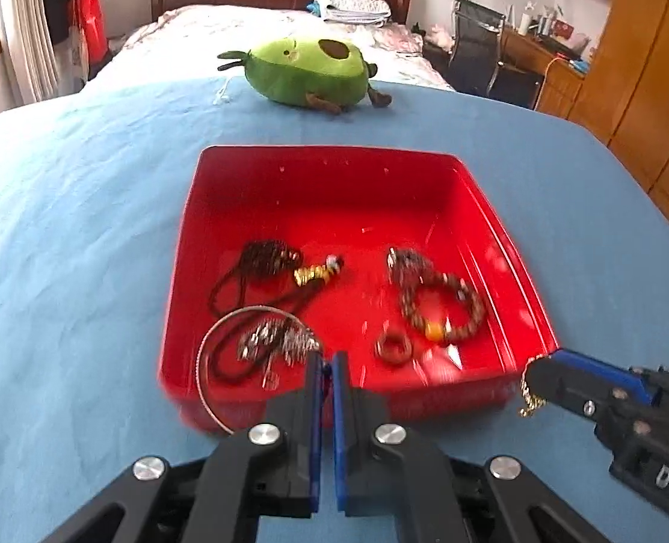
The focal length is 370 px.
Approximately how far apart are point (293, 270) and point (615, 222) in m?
0.498

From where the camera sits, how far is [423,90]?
61.5 cm

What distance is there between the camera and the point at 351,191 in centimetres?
36.1

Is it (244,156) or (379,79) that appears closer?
(244,156)

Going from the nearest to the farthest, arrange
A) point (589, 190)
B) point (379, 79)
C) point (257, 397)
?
1. point (257, 397)
2. point (589, 190)
3. point (379, 79)

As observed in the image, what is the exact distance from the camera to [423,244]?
352 millimetres

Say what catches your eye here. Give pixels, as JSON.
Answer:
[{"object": "silver hoop", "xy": [209, 354]}]

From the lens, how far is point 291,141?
0.434 metres

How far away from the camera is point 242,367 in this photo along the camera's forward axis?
0.248 meters

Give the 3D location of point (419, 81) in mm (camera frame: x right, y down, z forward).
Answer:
(396, -877, 1522)

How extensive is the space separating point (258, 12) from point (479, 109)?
1.901 metres

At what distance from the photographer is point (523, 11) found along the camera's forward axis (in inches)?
82.40

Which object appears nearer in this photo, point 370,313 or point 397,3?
point 370,313

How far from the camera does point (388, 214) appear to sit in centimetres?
37.2

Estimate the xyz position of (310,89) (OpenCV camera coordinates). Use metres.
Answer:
(-0.032, -0.248, 0.463)

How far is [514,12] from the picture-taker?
2138 mm

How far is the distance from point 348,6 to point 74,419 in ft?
7.628

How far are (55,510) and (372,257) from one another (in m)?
0.330
